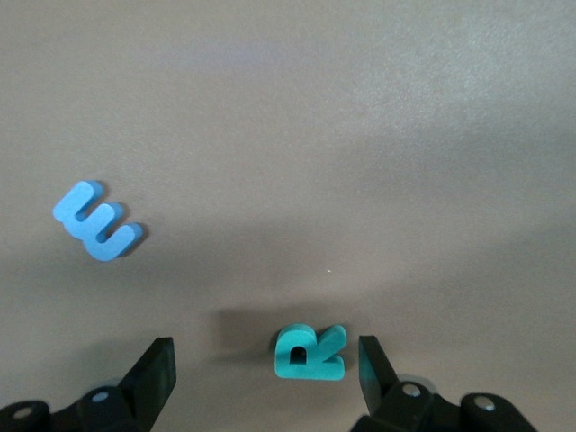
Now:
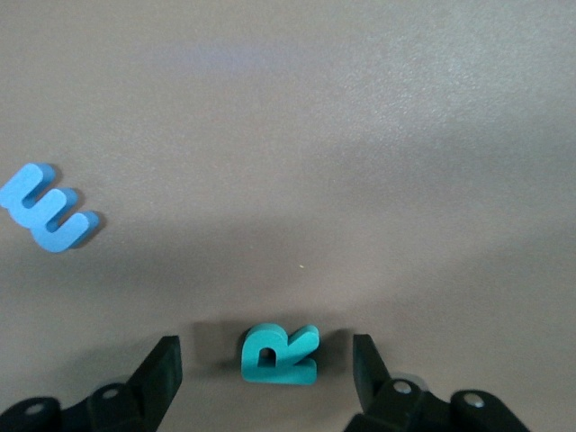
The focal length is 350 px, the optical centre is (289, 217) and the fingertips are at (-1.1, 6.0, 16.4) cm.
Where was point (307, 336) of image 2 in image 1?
[334, 335]
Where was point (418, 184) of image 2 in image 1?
[425, 180]
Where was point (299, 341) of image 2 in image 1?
[327, 340]
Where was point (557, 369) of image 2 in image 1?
[573, 365]
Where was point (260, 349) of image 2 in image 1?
[291, 348]
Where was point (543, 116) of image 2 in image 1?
[544, 113]
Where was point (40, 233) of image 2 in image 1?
[91, 244]
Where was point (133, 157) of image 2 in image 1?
[172, 172]
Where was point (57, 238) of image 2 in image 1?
[106, 248]
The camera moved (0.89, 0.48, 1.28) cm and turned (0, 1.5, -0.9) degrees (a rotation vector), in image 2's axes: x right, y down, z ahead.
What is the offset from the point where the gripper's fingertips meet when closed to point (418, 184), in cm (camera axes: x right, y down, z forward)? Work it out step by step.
Match in image 1: (425, 180)
Lens distortion: small
With the camera's turn undone = (425, 180) rotated by (0, -1.5, 0.9) degrees = (415, 182)
Parallax in x = 415 - 418 = -3 px, too small to triangulate
Depth by eye ≈ 15.1 cm
Right of the camera = (x - centre x) * depth / focal length = (418 - 289) * 15.1 / 350 = 5.6 cm
Down from the camera = (y - centre y) * depth / focal length = (184 - 217) * 15.1 / 350 = -1.4 cm
From the fingertips = (right, down, depth) - fingertips = (5.6, -1.4, 15.1) - (-1.1, 6.0, 16.4) = (6.7, -7.4, -1.3) cm
Between the fingers? no
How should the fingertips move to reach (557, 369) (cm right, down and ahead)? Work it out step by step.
Match in image 1: (573, 365)
Lens distortion: small
With the camera's turn undone = (573, 365) rotated by (0, -1.5, 0.9) degrees = (556, 366)
Parallax in y = 366 - 369 = -3 px, too small to triangulate
Depth by eye ≈ 16.0 cm
Right of the camera ≈ 12.4 cm
Down from the camera ≈ 7.0 cm
From the fingertips = (right, down, depth) - fingertips = (12.4, 7.0, 16.0) - (-1.1, 6.0, 16.4) = (13.5, 1.0, -0.4) cm
Between the fingers? no
